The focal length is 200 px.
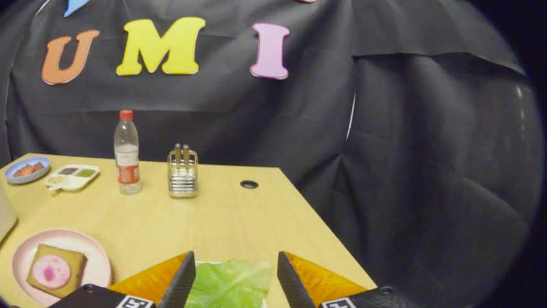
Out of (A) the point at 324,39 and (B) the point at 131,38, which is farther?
(A) the point at 324,39

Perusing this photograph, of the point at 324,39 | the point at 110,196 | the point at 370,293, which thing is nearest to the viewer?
the point at 370,293

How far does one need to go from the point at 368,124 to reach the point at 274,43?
0.573 m

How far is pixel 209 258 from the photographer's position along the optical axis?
0.286m

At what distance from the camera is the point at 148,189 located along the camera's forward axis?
1.535 ft

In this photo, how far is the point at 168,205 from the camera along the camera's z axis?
1.368 feet

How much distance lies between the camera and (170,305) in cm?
6.2

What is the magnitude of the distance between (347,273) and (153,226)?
0.388 m

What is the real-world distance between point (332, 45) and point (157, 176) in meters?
0.991

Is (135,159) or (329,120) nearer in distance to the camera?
(135,159)

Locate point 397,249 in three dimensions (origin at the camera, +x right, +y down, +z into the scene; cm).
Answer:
(52.9, 42.7, 62.3)

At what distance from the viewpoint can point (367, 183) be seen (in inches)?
32.32

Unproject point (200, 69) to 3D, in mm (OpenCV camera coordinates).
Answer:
(-284, -403, 726)

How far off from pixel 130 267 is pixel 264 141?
0.770 metres

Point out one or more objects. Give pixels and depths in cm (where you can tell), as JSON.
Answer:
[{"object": "green leaf", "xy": [228, 293], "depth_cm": 20.2}, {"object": "wooden table", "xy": [215, 217], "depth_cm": 41.9}, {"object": "pink plate", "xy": [26, 254]}, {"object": "white divided dish", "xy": [73, 177], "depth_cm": 37.2}, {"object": "water bottle", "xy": [127, 154]}, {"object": "blue dish", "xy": [27, 170]}]

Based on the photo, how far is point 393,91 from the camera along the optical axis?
27.68 inches

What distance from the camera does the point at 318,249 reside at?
0.360 meters

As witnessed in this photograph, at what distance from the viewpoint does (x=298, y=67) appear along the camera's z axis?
2.741 feet
